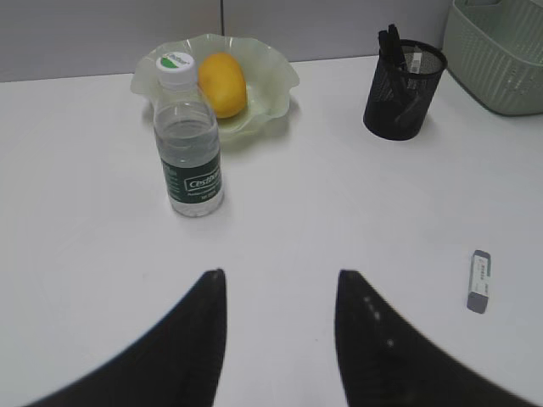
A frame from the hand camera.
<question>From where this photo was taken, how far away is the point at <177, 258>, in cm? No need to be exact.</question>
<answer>38 centimetres.</answer>
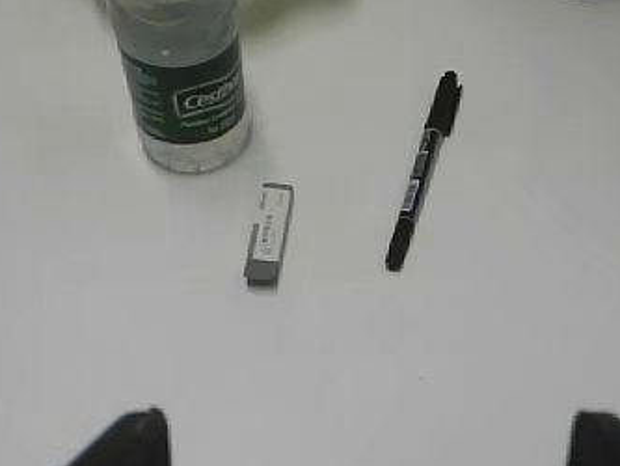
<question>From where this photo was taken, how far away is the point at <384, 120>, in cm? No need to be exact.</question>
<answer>51 centimetres.</answer>
